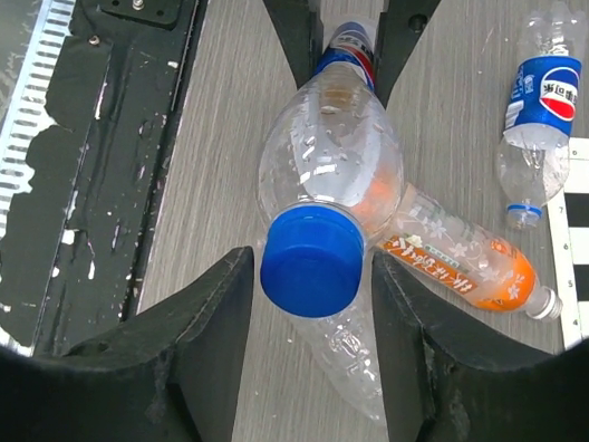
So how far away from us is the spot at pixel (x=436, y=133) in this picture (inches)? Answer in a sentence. From the viewpoint of this photo, the spot at pixel (x=436, y=133) is 18.6 in away.
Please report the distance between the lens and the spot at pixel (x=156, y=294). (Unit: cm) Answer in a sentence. The depth of the spot at pixel (x=156, y=294) is 40.5 cm.
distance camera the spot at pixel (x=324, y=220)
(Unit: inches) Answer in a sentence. From where the picture was taken, the spot at pixel (x=324, y=220) is about 5.6 in away.
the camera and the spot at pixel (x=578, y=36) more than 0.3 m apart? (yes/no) Yes.
